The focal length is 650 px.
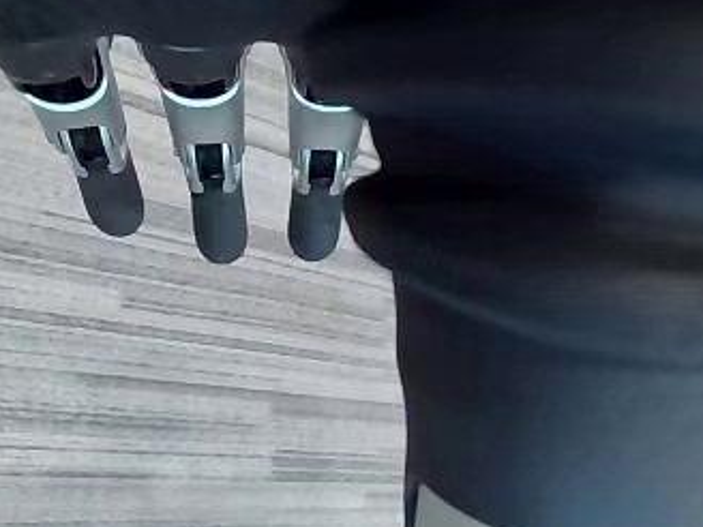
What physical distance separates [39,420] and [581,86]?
615 millimetres

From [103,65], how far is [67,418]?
0.529 metres

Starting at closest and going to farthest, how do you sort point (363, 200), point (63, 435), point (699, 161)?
point (699, 161) → point (363, 200) → point (63, 435)

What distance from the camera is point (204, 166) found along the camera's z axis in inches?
6.58

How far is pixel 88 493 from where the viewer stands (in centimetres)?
56.7

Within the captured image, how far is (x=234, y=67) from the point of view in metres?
0.135

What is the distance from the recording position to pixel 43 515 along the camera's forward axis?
0.545 meters

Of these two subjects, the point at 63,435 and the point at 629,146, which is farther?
the point at 63,435

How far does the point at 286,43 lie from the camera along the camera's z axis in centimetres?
7.6

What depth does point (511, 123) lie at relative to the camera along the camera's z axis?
5.1cm

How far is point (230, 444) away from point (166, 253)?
0.206m

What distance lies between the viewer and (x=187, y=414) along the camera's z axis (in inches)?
24.81

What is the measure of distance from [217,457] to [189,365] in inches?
3.83

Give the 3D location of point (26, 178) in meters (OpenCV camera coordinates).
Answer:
(-0.305, -0.078, 0.616)

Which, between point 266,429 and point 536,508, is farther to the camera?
point 266,429

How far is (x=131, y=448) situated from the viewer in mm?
596

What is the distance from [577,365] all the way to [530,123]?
0.066ft

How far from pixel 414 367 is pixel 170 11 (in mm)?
49

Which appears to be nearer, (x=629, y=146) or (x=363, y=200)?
(x=629, y=146)

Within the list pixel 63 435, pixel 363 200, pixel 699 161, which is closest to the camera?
pixel 699 161

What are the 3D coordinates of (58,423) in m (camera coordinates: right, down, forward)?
(-0.266, 0.145, 0.571)

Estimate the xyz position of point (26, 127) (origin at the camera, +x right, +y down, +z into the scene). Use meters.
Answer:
(-0.309, -0.127, 0.629)

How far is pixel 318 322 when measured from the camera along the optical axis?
2.399ft
